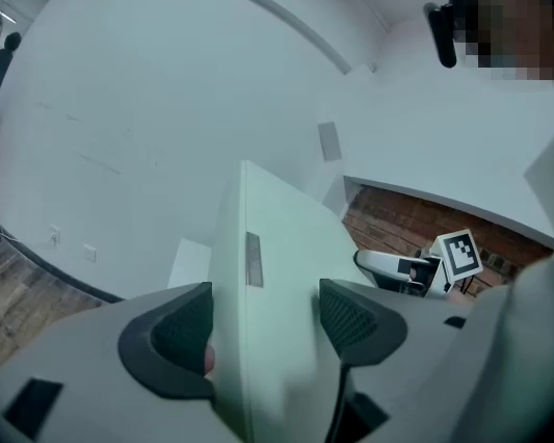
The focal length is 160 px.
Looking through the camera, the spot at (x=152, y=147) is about 56 centimetres away.
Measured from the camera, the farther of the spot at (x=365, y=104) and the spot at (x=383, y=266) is the spot at (x=365, y=104).
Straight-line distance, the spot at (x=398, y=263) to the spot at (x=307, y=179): 84 centimetres.
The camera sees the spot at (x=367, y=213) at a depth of 84 centimetres.
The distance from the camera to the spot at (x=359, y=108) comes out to 93 centimetres.
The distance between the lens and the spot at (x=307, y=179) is 95 centimetres.
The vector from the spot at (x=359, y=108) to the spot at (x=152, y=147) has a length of 135 centimetres.
